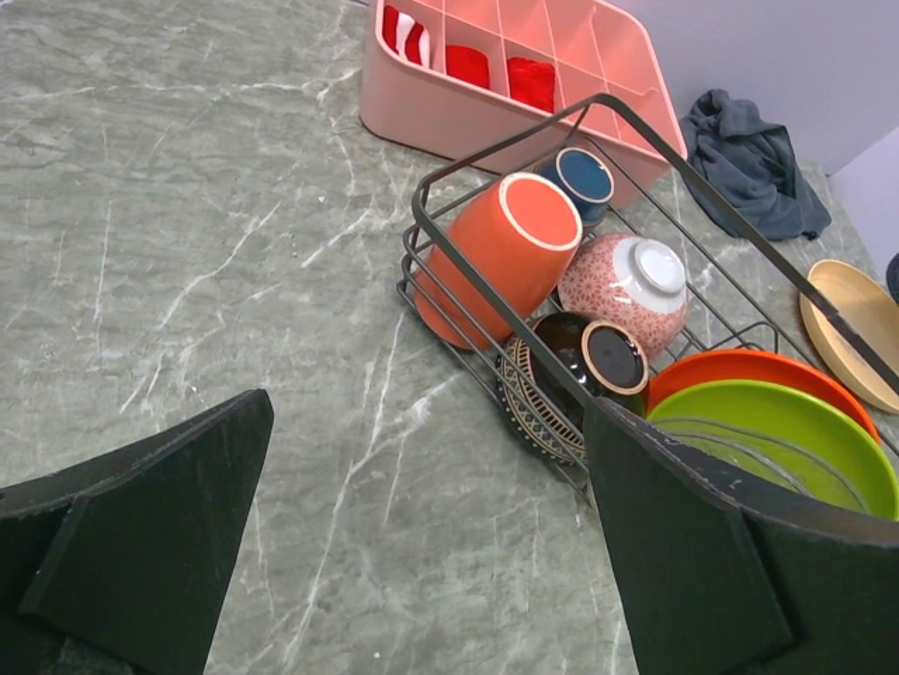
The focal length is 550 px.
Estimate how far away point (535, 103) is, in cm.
48.9
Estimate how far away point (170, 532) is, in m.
0.096
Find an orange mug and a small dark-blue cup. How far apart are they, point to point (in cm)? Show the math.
Orange mug: pixel (520, 232), depth: about 30.6 cm
Small dark-blue cup: pixel (579, 172), depth: about 39.7 cm
Offset across the image: about 8.3 cm
Depth offset = 39.7 - 30.6 = 9.1 cm
Distance = sqrt(offset across the image^2 + depth offset^2) = sqrt(8.3^2 + 9.1^2) = 12.3 cm
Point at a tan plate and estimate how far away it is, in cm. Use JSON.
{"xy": [860, 298], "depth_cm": 67.2}
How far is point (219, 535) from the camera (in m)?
0.117
